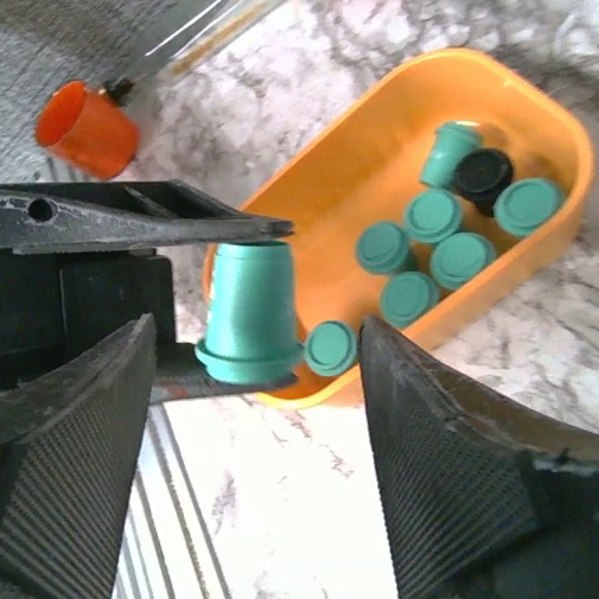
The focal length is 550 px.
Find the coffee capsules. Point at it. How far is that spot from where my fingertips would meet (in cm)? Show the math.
Where the fingertips would meet: at (243, 334), depth ≈ 14.9 cm
Coffee capsules: at (464, 258), depth ≈ 31.5 cm
Ahead = object depth - fingertip depth = 31.5 - 14.9 = 16.6 cm
Right of the fingertips ≈ 12.1 cm
Down from the fingertips ≈ -2.3 cm
Straight-line distance = √(ahead² + right² + down²) = √(16.6² + 12.1² + (-2.3)²) = 20.7 cm
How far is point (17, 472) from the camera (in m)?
0.068
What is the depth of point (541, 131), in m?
0.318
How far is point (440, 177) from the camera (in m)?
0.365
